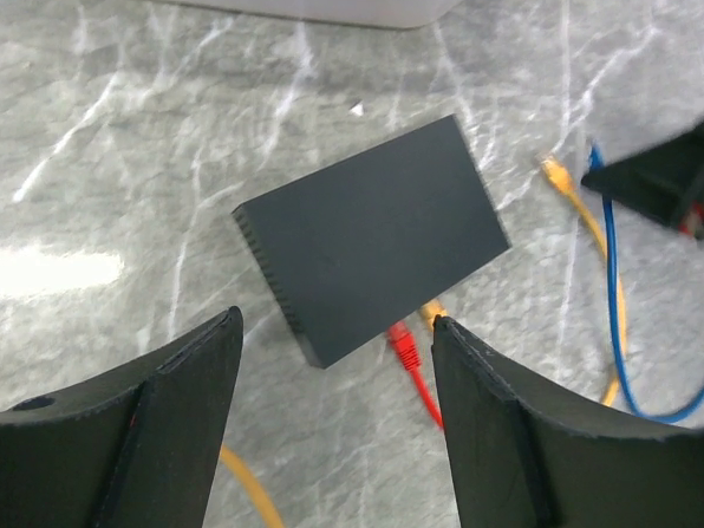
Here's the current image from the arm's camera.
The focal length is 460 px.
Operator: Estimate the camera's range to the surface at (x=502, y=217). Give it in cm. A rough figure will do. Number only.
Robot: 35
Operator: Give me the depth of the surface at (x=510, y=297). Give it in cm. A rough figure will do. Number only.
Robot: 35
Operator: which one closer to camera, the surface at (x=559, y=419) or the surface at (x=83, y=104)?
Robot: surface at (x=559, y=419)
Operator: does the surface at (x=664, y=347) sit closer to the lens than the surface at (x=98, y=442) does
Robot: no
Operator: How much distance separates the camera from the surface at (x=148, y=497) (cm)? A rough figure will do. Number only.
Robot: 8
